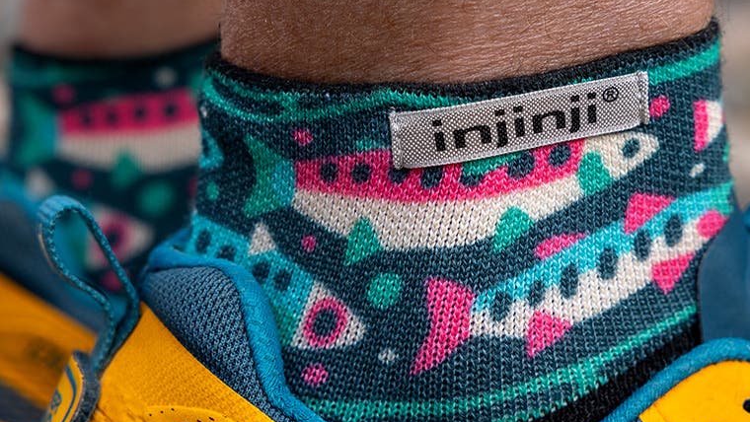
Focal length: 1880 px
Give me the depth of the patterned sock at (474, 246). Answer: 0.350 metres
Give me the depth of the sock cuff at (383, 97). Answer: 0.343 metres
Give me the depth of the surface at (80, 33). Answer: 0.477 metres
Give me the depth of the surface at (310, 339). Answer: 0.358 metres
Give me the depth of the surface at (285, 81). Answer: 0.348 metres
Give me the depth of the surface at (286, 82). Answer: 0.348 metres
